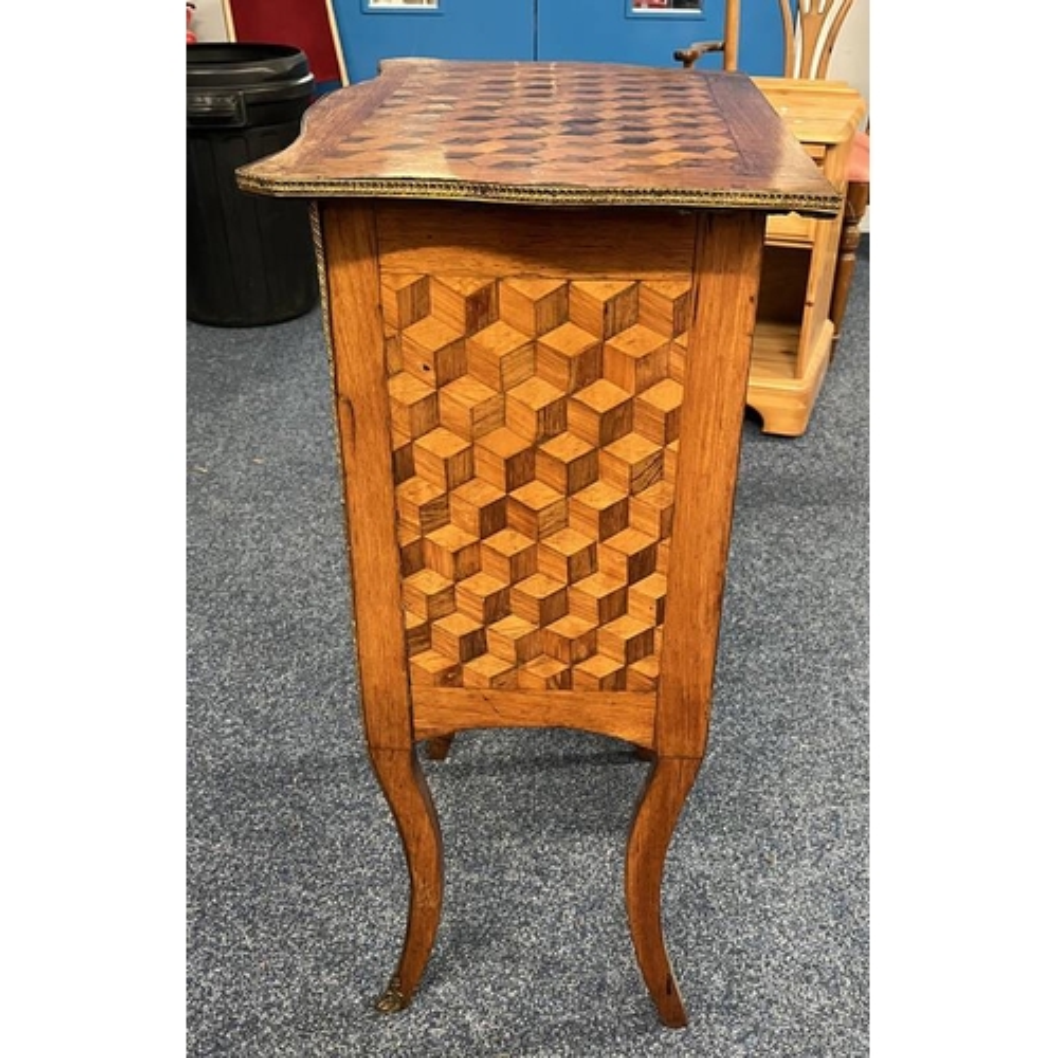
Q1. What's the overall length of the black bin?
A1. 0.66 meters

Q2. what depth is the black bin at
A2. 3.64 meters

